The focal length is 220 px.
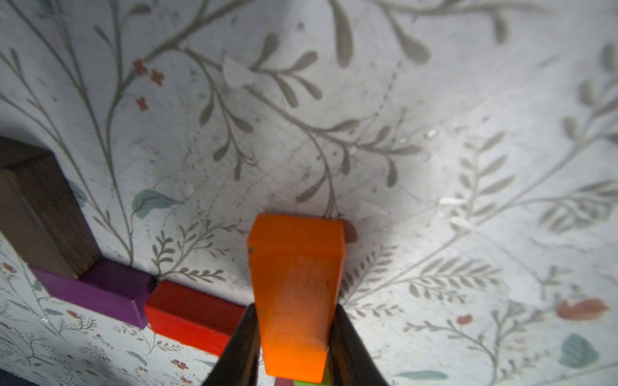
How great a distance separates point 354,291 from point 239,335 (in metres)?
0.05

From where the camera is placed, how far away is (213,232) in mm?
89

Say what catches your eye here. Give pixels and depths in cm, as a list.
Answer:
- red block (191,314): 10.7 cm
- orange block (295,257): 6.6 cm

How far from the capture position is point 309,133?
6.0cm

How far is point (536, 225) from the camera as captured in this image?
0.06m

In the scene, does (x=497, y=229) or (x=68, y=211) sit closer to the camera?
(x=497, y=229)

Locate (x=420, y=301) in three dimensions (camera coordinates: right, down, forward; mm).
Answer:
(47, 41, 85)

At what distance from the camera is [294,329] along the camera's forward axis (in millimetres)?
85

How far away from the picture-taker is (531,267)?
67 mm

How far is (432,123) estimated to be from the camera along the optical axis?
5.2cm

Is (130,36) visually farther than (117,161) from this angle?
No

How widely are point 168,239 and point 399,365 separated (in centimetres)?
12.9

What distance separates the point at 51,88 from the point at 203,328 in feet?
0.35

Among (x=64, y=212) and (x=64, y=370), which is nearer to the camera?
(x=64, y=212)

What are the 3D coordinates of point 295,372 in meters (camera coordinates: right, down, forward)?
(-0.002, 0.080, 0.101)

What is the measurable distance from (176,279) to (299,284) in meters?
0.08

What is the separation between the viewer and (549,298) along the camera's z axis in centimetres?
7.1

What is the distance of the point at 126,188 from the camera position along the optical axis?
87 mm
